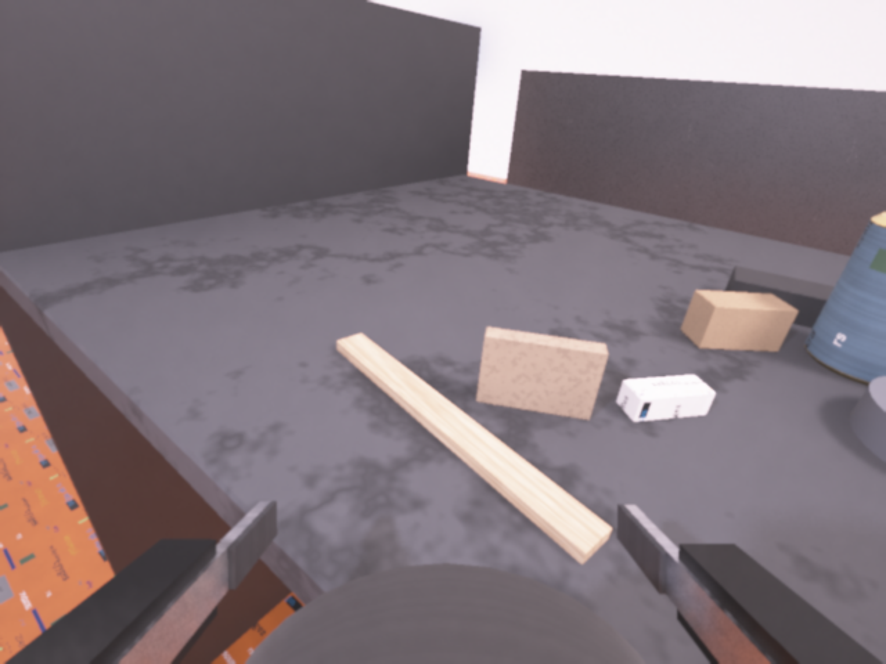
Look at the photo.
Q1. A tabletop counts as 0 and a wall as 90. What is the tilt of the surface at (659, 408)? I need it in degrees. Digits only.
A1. 90

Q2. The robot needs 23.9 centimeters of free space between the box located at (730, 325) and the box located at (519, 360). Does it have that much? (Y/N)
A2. N.

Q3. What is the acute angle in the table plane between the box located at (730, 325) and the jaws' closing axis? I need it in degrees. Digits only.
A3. 2

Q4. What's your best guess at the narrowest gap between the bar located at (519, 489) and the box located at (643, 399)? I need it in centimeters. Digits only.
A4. 8.4

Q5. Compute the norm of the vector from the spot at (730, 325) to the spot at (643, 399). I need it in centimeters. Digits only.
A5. 14.1

